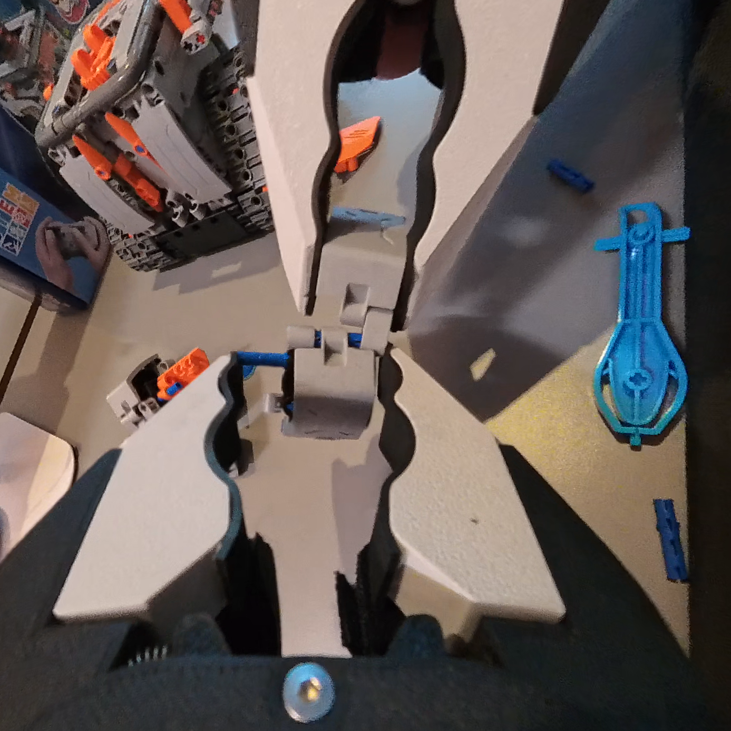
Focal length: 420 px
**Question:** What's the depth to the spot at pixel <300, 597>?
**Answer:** In camera coordinates, the spot at pixel <300, 597> has a depth of 18.4 cm.

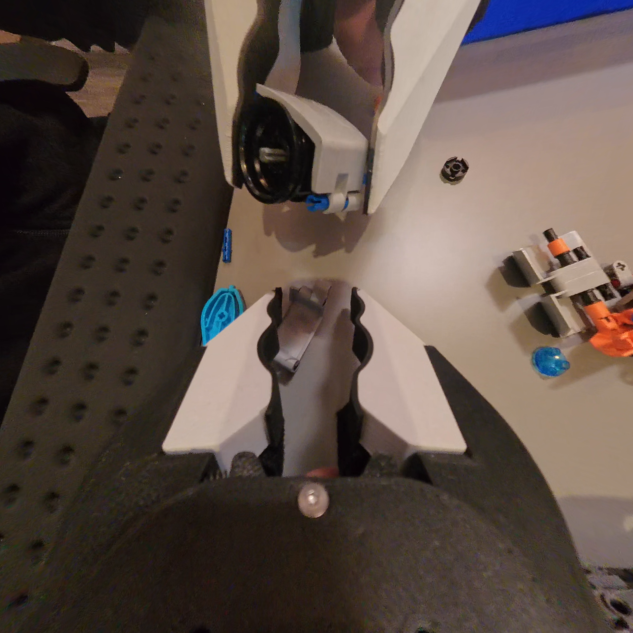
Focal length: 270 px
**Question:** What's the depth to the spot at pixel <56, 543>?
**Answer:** In camera coordinates, the spot at pixel <56, 543> has a depth of 12.0 cm.

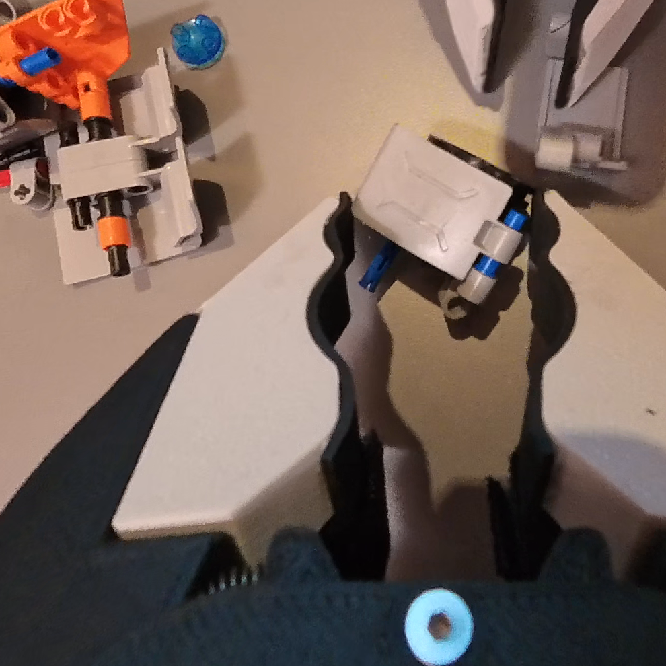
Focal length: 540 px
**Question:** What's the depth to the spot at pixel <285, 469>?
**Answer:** In camera coordinates, the spot at pixel <285, 469> has a depth of 7.3 cm.

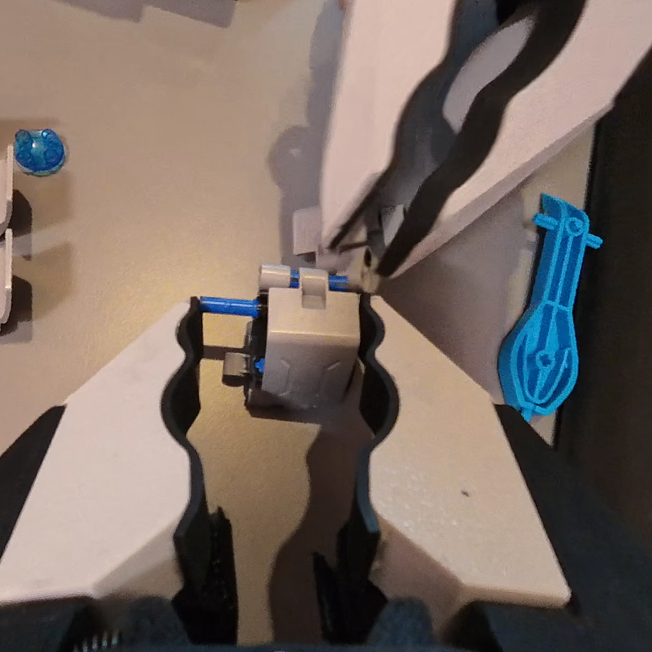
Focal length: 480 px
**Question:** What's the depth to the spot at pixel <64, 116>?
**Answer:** In camera coordinates, the spot at pixel <64, 116> has a depth of 16.7 cm.

